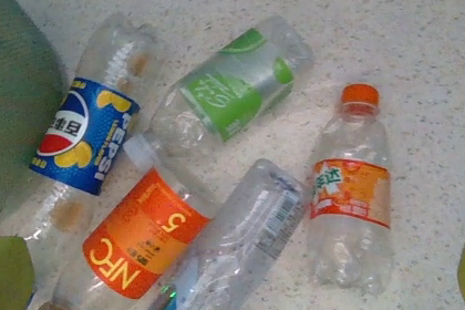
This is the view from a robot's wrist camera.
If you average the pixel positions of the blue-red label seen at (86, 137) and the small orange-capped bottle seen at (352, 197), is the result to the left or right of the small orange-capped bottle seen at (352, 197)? left
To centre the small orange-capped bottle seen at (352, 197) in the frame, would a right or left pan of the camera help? right
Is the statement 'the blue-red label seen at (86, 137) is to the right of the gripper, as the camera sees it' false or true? false
